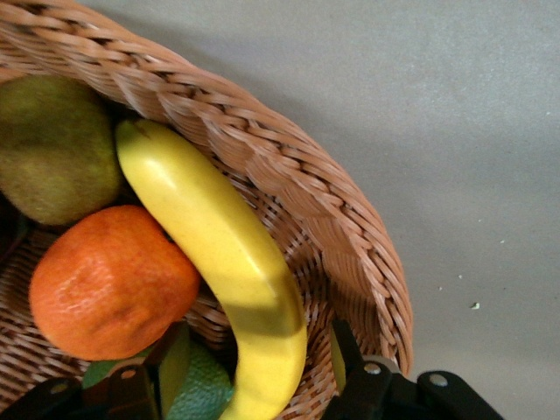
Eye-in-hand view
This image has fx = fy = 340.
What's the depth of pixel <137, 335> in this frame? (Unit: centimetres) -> approximately 15.3 cm
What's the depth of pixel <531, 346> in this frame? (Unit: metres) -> approximately 0.226 m
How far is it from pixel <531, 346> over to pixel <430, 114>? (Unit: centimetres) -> approximately 17.4 cm
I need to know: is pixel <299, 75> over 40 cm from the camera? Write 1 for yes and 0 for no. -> 0
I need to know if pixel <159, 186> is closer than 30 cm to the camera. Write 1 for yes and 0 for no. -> 1
